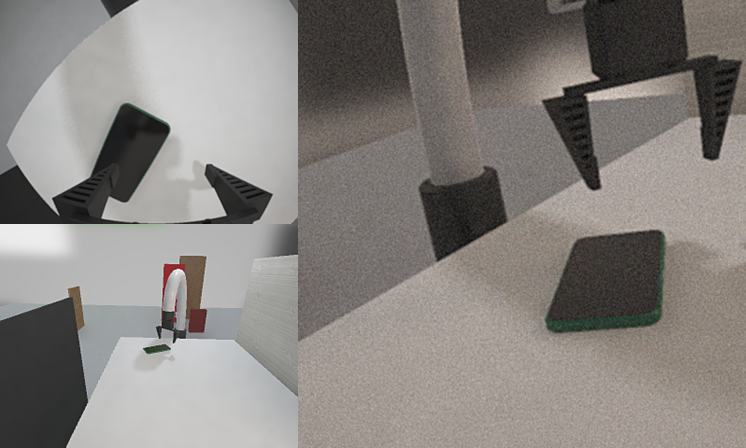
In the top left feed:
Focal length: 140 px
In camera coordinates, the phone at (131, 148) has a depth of 173 mm.
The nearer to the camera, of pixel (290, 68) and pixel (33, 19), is pixel (290, 68).
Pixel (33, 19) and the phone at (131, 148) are 1572 mm apart.
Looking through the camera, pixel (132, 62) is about 170 mm away.
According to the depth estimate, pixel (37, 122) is 184 mm from the camera.
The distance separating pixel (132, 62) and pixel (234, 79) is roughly 139 mm.
